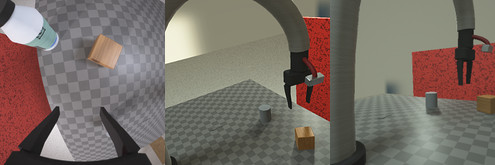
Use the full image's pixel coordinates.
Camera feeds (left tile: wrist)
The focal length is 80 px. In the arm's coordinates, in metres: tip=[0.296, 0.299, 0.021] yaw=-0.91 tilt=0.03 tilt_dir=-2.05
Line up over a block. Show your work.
Block: pixel (105, 52)
Spot straight below the gripper: (79, 93)
Gap right in the picture: about 0.043 m
Gap up in the picture: about 0.093 m
Picture right, in the arm's axes = (cos(yaw), sin(yaw)) = (cos(-0.91), sin(-0.91)) = (0.614, -0.790)
Picture up, in the arm's axes = (-sin(yaw), cos(yaw)) = (0.790, 0.614)
Move = gap right * picture right + gap up * picture up = 0.043 * (0.614, -0.790) + 0.093 * (0.790, 0.614) = (0.100, 0.023) m
Target = tip + move = (0.296, 0.299) + (0.100, 0.023) = (0.396, 0.322) m
Distance to move = sqrt(0.100^2 + 0.023^2) = 0.103 m
Lined up before moving (within 0.02 m)? 0.103 >= 0.02, so no
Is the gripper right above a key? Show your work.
Key: pixel (146, 121)
Spot straight below the gripper: (79, 93)
Gap right in the picture: about 0.275 m
Gap up in the picture: about -0.134 m
Picture right, in the arm's axes = (cos(yaw), sin(yaw)) = (cos(-0.91), sin(-0.91)) = (0.614, -0.790)
Picture up, in the arm's axes = (-sin(yaw), cos(yaw)) = (0.790, 0.614)
Move = gap right * picture right + gap up * picture up = 0.275 * (0.614, -0.790) + (-0.134) * (0.790, 0.614) = (0.063, -0.300) m
Target = tip + move = (0.296, 0.299) + (0.063, -0.300) = (0.359, -0.001) m
Distance to move = sqrt(0.063^2 + (-0.300)^2) = 0.307 m
Lined up (within 0.02 m)? 0.307 >= 0.02, so no
